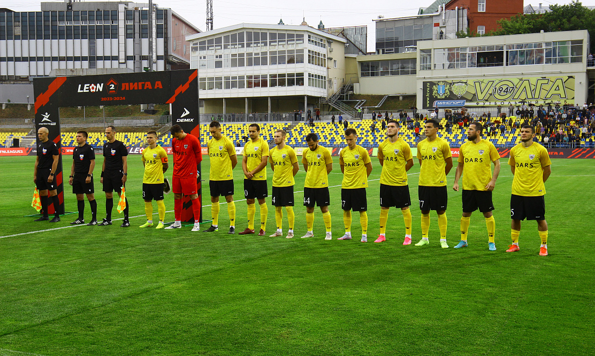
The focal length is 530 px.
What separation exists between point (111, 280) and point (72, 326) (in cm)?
173

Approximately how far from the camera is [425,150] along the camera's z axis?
930cm

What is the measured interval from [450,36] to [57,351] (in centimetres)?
7044

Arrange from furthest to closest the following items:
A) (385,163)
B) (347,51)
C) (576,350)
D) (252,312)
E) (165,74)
(347,51) > (165,74) > (385,163) > (252,312) > (576,350)

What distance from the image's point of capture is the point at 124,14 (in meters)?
79.7

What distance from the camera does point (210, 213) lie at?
13617 millimetres

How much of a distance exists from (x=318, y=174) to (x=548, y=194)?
10.7 meters

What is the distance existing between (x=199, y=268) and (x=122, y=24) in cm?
8033

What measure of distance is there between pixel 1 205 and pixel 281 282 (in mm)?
11924

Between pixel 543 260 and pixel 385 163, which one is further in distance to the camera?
pixel 385 163

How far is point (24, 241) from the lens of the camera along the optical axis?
9.76 meters

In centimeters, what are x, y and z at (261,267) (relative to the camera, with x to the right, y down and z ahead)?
(-53, 130, 774)

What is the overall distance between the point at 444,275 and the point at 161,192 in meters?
6.49

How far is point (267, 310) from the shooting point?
5.71 metres

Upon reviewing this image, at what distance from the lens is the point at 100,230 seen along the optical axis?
1105cm

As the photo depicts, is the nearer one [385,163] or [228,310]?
[228,310]

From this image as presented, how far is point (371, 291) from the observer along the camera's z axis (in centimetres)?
639

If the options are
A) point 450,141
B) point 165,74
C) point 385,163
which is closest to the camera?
point 385,163

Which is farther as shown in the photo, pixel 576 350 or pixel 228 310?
pixel 228 310

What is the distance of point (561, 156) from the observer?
3753 centimetres

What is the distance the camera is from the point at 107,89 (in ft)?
42.6

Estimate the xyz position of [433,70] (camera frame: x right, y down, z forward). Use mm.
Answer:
(14221, -11203, 55312)

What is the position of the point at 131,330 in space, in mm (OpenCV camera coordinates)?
(-1610, 1480, 5133)
